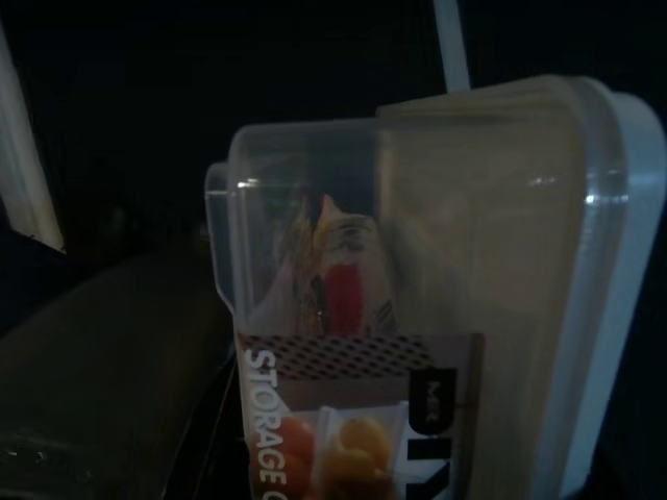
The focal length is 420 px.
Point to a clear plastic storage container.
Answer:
[417,302]

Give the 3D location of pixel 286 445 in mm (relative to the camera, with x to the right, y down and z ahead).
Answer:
(-7, 31, 64)

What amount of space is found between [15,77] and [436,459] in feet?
2.484

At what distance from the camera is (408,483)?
0.063 m

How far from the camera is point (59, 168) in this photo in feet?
1.988

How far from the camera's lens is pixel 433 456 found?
0.062 m

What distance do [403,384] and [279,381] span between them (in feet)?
0.059

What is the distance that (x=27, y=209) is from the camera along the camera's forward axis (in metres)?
0.605

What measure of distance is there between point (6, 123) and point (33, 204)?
120 millimetres

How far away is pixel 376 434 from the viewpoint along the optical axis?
0.062m

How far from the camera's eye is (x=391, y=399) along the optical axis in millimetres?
61

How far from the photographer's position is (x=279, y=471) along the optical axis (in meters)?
0.065

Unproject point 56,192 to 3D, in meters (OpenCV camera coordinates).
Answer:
(-0.403, -0.076, 0.607)

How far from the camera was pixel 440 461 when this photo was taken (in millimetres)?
61
